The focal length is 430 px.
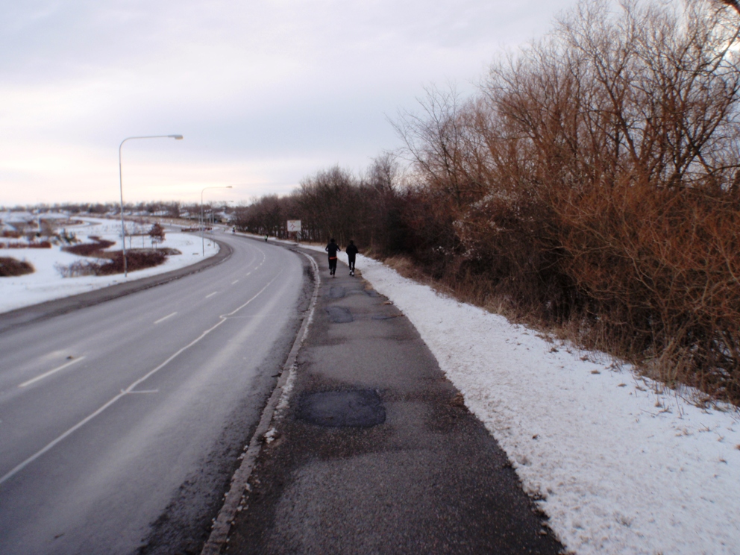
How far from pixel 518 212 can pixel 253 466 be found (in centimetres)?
902

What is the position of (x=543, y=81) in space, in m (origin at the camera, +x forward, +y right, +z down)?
(12.49, 5.01, -5.65)

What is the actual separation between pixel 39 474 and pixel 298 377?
11.7 ft

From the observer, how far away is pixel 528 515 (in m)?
3.46

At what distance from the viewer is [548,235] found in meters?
9.83

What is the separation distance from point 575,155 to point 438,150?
7.54 metres

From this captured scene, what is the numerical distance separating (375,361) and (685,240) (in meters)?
5.14

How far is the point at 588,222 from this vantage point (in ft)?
25.7

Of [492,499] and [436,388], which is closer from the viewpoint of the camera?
[492,499]

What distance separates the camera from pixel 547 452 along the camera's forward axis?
4.25 metres

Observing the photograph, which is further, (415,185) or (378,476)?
(415,185)

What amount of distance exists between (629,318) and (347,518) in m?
5.84

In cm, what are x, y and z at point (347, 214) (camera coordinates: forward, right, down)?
(5434, -286, -792)

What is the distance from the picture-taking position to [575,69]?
11.9m

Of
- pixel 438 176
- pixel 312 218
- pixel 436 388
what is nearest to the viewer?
pixel 436 388

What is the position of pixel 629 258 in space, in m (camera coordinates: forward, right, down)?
(6.75, 4.06, -0.30)

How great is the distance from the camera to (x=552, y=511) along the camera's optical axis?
3.43m

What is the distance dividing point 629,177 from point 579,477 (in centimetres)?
612

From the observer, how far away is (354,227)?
5372 cm

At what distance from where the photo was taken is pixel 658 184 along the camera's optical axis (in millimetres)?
8750

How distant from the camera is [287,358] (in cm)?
851

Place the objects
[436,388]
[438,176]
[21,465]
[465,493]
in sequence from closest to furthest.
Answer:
[465,493]
[21,465]
[436,388]
[438,176]

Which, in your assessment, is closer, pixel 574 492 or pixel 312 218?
pixel 574 492
